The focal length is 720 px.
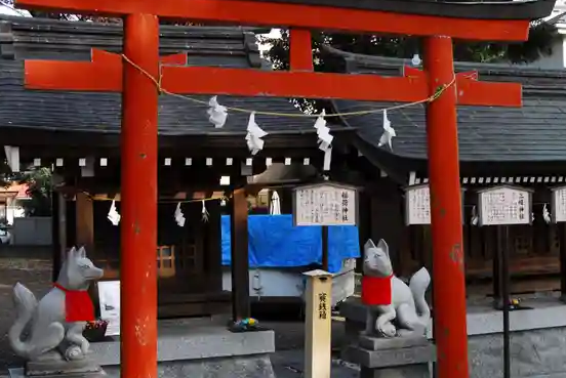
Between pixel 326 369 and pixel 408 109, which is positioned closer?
pixel 326 369

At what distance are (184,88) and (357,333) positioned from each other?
18.9 feet

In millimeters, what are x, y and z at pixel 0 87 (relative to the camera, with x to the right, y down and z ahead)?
(-3387, -1219, 8749)

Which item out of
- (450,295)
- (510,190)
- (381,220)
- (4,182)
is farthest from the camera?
(4,182)

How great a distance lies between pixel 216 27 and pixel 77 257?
251 inches

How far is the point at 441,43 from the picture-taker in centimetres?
651

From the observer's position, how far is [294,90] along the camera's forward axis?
597 centimetres

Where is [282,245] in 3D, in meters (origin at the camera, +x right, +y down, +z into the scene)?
(-0.01, 1.13, 14.46)

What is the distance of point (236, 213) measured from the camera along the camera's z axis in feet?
29.9

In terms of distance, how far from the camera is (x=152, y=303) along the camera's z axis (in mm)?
5431

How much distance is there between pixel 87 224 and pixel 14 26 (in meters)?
3.28

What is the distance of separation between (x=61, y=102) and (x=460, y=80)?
15.7ft

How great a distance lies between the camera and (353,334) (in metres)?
10.5

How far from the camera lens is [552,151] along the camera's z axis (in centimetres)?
1005

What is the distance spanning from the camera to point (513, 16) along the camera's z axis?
22.2 ft

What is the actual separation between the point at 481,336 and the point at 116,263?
16.3 ft

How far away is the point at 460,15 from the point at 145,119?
10.1 feet

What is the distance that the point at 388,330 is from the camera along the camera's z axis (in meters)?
7.08

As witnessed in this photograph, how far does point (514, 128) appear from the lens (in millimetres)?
10865

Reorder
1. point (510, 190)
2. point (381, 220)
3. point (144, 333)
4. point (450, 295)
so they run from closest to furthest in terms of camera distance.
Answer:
1. point (144, 333)
2. point (450, 295)
3. point (510, 190)
4. point (381, 220)

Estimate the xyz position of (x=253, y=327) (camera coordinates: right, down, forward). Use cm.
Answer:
(-36, 170, 888)

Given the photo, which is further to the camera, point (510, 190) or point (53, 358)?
point (510, 190)
